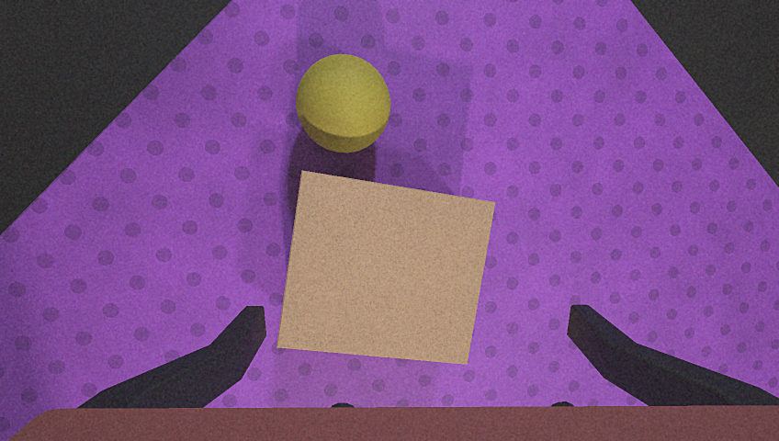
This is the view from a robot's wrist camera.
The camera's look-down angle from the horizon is 80 deg.
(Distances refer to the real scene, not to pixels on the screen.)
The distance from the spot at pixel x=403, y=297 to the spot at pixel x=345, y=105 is 128 millimetres.
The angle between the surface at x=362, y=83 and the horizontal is 24 deg.
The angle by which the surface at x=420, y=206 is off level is 0 deg.
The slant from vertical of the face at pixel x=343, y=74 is 68 deg.
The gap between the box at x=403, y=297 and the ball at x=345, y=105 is 19 millimetres.
